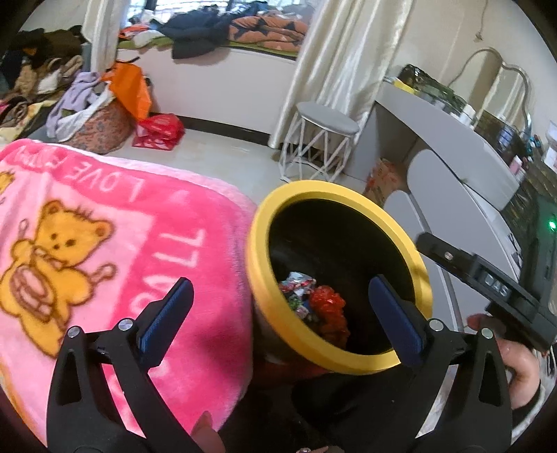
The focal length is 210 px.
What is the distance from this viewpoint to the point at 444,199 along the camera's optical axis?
1.589 feet

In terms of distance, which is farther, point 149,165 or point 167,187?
point 149,165

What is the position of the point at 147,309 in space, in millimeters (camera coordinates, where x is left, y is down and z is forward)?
(56, 37, 73)

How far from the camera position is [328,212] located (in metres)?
0.34

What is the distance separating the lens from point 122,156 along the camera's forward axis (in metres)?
1.02

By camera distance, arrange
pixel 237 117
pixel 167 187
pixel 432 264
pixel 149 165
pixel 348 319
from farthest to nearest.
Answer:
pixel 237 117 → pixel 432 264 → pixel 348 319 → pixel 149 165 → pixel 167 187

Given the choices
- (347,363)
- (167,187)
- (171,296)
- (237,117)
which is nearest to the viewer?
(171,296)

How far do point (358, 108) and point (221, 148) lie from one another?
2.972 ft

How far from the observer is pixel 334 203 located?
329mm

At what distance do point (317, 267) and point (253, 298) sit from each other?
9.02 inches

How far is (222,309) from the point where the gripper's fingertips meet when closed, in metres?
0.10

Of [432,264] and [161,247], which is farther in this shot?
[432,264]

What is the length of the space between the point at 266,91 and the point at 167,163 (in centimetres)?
75.3

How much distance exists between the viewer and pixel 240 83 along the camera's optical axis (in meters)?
1.15

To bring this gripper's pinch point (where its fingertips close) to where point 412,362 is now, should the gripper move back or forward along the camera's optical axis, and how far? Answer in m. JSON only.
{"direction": "back", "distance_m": 0.074}

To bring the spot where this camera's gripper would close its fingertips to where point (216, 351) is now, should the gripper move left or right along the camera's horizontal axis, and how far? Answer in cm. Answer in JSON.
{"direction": "left", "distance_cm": 5.7}

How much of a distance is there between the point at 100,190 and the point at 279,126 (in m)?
1.02

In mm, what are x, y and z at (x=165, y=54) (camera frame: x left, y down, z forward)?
(767, -1135, 967)

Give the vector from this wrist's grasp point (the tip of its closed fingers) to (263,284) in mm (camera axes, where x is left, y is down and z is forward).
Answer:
(13, 18, 45)

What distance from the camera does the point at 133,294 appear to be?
6.57 inches

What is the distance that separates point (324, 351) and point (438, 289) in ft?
1.59

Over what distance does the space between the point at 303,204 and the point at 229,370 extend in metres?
0.23

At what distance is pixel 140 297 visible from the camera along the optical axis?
0.17 meters

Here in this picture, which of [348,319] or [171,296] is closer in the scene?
[171,296]

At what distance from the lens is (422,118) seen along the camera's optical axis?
61.3 centimetres

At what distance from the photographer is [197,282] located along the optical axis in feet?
0.67

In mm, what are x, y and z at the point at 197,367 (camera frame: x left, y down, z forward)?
(72, 128, 148)
